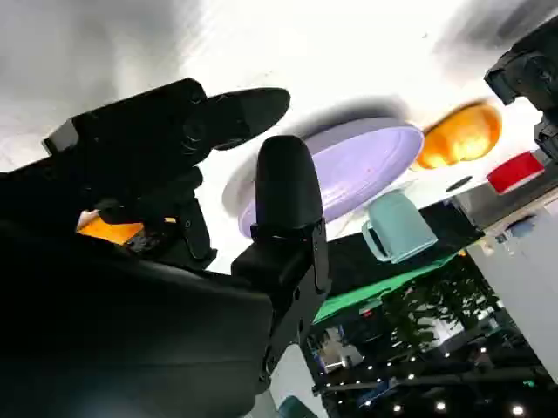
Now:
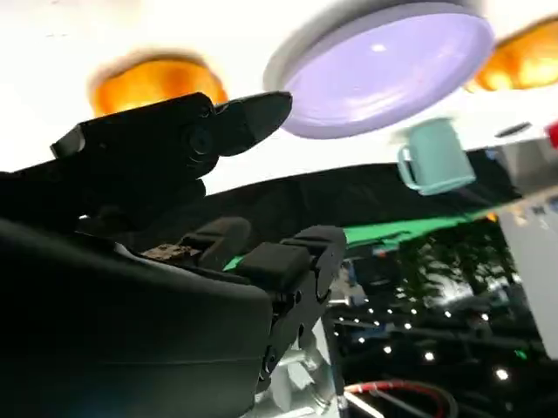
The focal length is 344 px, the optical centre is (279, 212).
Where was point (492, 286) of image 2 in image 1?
[480, 318]
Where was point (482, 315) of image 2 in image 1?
[480, 349]
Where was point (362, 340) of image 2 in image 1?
[368, 402]
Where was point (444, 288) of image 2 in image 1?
[436, 330]
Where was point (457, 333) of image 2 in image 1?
[461, 374]
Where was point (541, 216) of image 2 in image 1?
[505, 242]
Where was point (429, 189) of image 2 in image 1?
[398, 258]
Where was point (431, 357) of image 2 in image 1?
[442, 406]
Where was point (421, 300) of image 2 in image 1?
[417, 346]
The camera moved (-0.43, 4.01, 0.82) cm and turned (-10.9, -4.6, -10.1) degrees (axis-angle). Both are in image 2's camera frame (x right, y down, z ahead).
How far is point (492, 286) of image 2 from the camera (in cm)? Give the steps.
Same point in image 1: (480, 318)
Lens distortion: small
With the camera's turn undone = (480, 318) rotated by (10.9, 4.6, 10.1) degrees = (491, 289)
Shift in y = 289 - 286 = 3 px, too small to triangulate
Estimated depth ≈ 391.4 cm
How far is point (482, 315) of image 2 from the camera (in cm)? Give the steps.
Same point in image 1: (480, 349)
Lens distortion: small
With the camera's turn undone = (480, 349) rotated by (10.9, 4.6, 10.1) degrees = (482, 317)
Shift in y = 317 - 315 = 2 px, too small to triangulate
Estimated depth ≈ 398.6 cm
